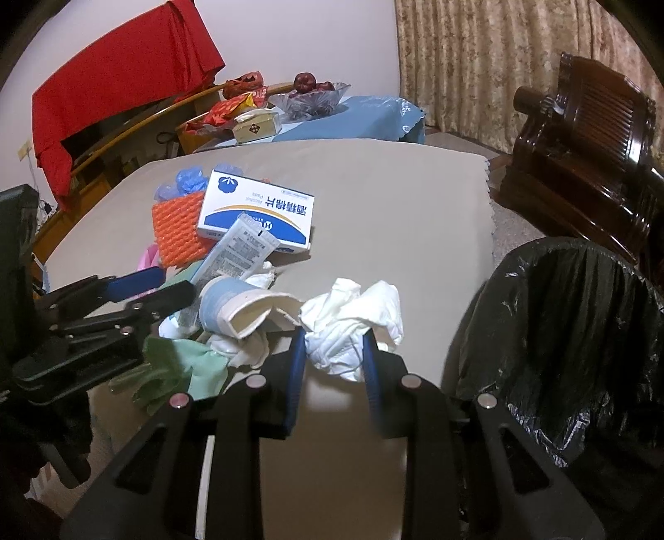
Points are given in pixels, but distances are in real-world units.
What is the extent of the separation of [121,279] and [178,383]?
3.65 inches

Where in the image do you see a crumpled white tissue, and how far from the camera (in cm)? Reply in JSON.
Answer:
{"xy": [353, 320], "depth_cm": 10.9}

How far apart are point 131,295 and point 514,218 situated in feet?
4.440

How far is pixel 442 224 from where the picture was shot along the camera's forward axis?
0.263 metres

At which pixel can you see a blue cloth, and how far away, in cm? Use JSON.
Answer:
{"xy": [353, 116], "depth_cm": 63.4}

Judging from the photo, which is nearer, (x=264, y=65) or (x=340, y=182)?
(x=340, y=182)

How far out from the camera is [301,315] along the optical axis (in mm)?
121

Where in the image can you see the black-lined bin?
(581,332)

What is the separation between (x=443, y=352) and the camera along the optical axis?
6.60 inches

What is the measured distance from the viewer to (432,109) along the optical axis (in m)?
1.828

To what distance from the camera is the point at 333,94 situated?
2.029 feet

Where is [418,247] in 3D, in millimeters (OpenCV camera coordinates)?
(85, -24, 243)

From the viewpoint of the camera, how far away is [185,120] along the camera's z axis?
112.2 centimetres

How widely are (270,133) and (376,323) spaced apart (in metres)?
0.635

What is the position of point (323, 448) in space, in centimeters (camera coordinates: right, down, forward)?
(-0.6, 11.3, 13.4)

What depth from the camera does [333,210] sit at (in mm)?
303

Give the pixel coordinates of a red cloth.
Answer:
[125,71]

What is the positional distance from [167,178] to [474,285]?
2.400 ft

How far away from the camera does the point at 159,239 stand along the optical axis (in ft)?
0.633

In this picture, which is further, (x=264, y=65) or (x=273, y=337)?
(x=264, y=65)

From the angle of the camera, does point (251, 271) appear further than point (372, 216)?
No
